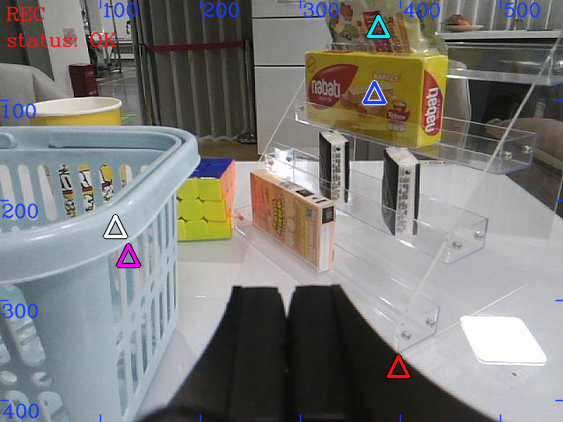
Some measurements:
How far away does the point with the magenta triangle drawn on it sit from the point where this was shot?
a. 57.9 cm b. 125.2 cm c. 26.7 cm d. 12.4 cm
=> c. 26.7 cm
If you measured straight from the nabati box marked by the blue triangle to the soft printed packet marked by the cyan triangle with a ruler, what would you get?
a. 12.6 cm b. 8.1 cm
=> b. 8.1 cm
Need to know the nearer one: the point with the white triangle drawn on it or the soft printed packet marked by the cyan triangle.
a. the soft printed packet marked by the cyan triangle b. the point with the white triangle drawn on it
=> b. the point with the white triangle drawn on it
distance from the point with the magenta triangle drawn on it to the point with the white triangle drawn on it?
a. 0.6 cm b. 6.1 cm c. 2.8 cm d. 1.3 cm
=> b. 6.1 cm
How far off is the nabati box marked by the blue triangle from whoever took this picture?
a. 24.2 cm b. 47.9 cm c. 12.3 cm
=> b. 47.9 cm
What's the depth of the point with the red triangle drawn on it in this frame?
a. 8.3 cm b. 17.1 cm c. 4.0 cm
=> a. 8.3 cm
